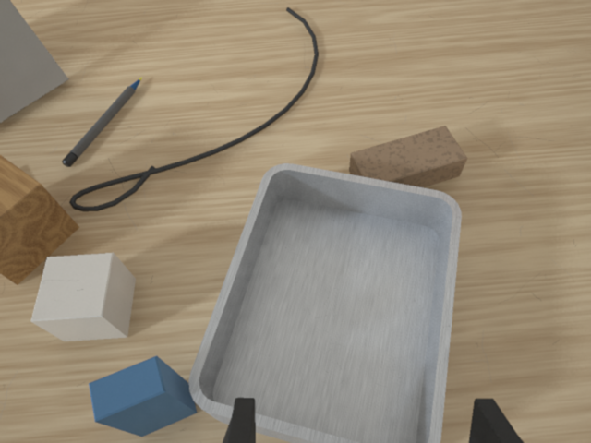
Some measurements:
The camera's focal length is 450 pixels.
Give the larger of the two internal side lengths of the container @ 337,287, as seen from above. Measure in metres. 0.136
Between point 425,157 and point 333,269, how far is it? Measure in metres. 0.096
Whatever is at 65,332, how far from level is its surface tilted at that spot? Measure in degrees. 90
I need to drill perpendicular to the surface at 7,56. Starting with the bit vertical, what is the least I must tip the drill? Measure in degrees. 63
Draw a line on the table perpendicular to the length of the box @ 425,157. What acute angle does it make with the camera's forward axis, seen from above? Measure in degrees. 18
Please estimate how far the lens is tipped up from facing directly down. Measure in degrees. 31
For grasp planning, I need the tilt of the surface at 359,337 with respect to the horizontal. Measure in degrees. 0
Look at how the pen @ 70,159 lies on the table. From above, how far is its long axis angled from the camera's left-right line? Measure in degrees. 66
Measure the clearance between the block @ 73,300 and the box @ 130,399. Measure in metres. 0.039
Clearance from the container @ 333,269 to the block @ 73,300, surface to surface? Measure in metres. 0.055
